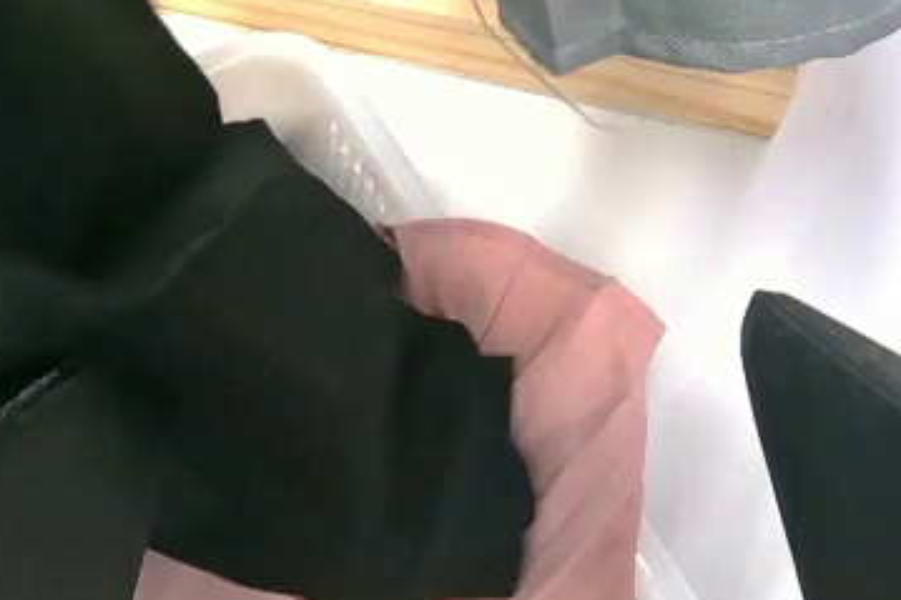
Distance from the fingertips to the white basket at pixel (x=327, y=144): 10.8 inches.
